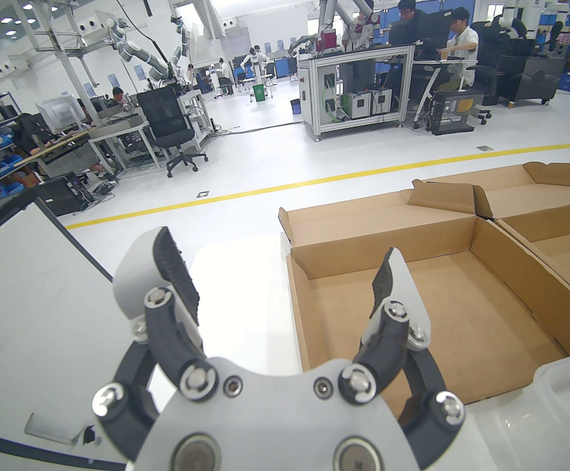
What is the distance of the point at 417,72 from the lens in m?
2.658

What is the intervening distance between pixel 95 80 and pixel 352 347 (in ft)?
18.331

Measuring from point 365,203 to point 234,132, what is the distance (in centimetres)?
407.4

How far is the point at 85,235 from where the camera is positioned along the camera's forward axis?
216.5 centimetres

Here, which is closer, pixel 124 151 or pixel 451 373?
pixel 451 373

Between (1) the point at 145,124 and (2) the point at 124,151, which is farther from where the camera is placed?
(2) the point at 124,151

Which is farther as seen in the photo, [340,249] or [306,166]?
[306,166]

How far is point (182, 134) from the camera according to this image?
2.840 m

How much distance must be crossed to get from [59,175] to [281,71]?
5.637 metres

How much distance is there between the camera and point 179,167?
10.448 feet

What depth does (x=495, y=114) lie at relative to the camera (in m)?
2.708

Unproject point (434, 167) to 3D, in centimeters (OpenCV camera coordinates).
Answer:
(147.6, -66.6, 192.4)

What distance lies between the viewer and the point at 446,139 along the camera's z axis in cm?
232.9

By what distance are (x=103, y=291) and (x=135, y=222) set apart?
6.354 feet

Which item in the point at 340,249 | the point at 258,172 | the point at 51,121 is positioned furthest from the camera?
the point at 51,121

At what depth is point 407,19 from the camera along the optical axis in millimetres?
2404

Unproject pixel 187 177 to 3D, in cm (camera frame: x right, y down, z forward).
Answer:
(-118.9, -81.8, 280.6)

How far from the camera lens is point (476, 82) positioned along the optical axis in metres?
2.612

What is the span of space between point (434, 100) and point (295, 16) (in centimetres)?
437.7

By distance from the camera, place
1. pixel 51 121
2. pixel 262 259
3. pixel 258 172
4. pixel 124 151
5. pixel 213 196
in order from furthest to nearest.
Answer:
pixel 124 151 > pixel 51 121 > pixel 258 172 > pixel 213 196 > pixel 262 259

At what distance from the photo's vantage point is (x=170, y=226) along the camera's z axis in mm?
1957

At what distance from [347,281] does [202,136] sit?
154.52 inches

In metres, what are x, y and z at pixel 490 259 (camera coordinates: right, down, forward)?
(0.335, 0.033, 0.313)
